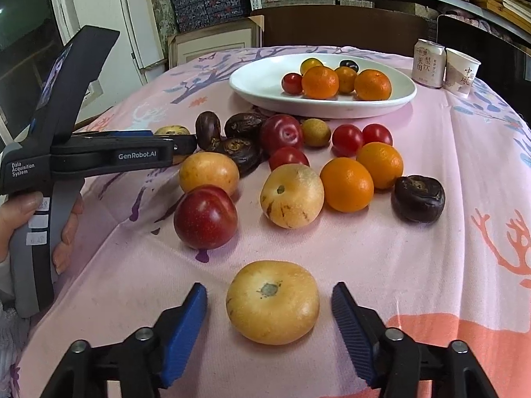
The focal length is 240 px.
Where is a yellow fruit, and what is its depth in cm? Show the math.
Pixel: (272, 300)
Endpoints: (225, 302), (319, 302)
Span in the image = 319 − 225 = 94 px
Physical span ≈ 4.2 cm
Depth = focal length × physical span ÷ span in the image = 240 × 4.2 ÷ 94 = 10.7 cm
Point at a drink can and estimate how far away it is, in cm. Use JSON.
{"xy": [428, 62], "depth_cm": 28.5}
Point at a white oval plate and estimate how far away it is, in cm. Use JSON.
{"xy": [257, 81], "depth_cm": 32.4}
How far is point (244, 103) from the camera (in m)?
0.30
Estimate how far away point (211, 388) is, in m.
0.10
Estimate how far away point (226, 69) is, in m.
0.44
